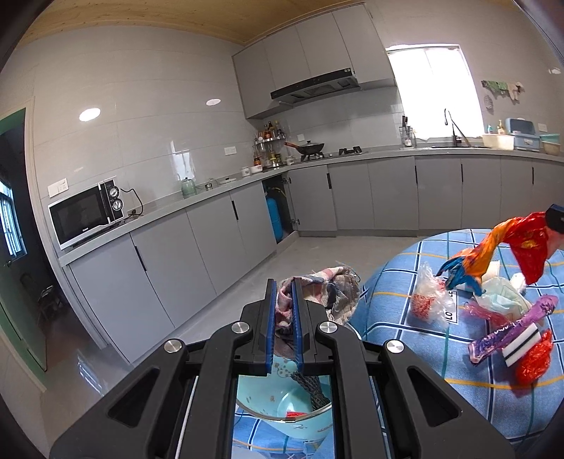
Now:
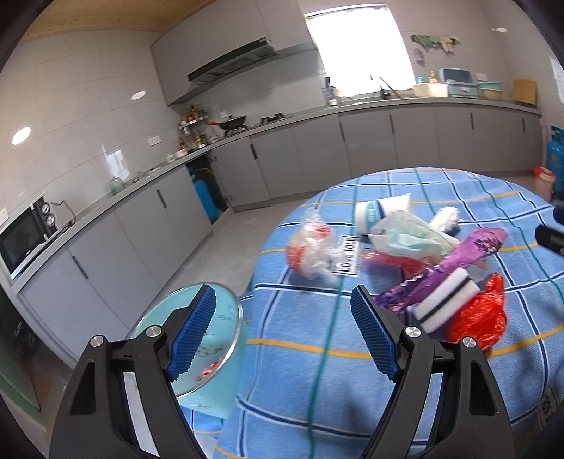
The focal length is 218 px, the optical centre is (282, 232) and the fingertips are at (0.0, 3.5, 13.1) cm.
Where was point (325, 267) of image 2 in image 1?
[443, 315]
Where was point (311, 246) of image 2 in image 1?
[438, 297]
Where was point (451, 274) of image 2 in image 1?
[527, 327]
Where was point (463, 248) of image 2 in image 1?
[534, 309]
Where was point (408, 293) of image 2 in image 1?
[499, 339]
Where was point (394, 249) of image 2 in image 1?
[494, 306]
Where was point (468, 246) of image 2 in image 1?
[537, 308]
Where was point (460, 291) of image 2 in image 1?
[531, 339]
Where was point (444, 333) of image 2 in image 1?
[516, 366]
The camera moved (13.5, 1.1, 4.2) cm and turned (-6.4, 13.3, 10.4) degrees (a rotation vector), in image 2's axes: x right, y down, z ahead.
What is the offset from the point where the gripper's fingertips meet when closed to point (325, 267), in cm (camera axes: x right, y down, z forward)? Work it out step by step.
Match in image 1: (443, 315)
Lens distortion: too large to triangulate
Depth ~ 25.0 cm
Right of the camera ~ 5.1 cm
Down from the camera ~ 4.1 cm
Offset = (right, down, depth) - fingertips = (5.1, 4.1, 25.0) - (0.0, 3.5, 13.1) = (5.1, 0.6, 11.9) cm
Between the fingers? no
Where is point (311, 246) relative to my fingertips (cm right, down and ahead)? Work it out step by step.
Match in image 1: (438, 297)
Lens distortion: too large to triangulate
Depth ~ 25.0 cm
Right of the camera = (x - centre x) * depth / focal length = (311 - 282) * 25.0 / 218 = 3.3 cm
Down from the camera = (y - centre y) * depth / focal length = (246 - 232) * 25.0 / 218 = 1.6 cm
Offset = (right, down, depth) - fingertips = (3.3, 1.6, 25.0) - (0.0, 3.5, 13.1) = (3.3, -1.9, 11.9) cm
Between the fingers? no
